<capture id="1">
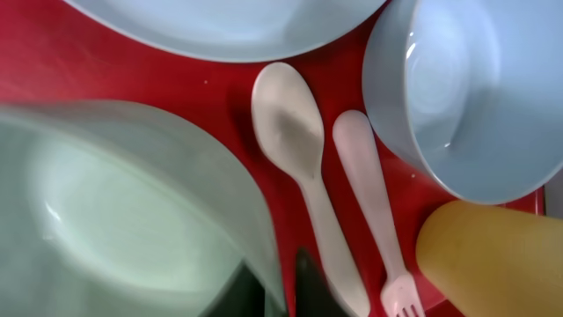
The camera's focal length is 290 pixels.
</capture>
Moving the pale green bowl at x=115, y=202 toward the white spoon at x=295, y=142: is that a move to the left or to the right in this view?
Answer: right
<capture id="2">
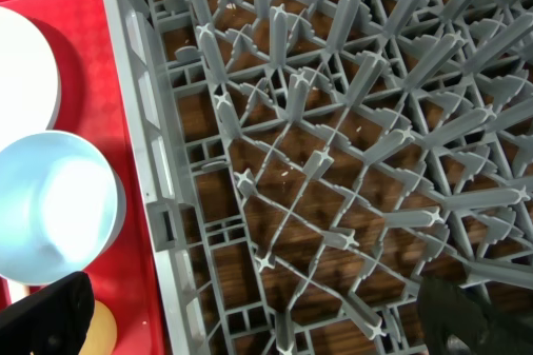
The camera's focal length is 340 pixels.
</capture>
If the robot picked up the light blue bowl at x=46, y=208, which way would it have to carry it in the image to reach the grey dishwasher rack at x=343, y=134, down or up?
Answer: up
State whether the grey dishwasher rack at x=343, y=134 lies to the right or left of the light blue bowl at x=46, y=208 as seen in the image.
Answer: right
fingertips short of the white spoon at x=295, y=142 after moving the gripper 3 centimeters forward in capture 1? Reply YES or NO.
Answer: YES
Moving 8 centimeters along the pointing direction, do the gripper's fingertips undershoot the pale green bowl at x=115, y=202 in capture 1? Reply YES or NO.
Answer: NO
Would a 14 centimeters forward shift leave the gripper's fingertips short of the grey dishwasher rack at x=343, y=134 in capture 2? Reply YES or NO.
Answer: YES
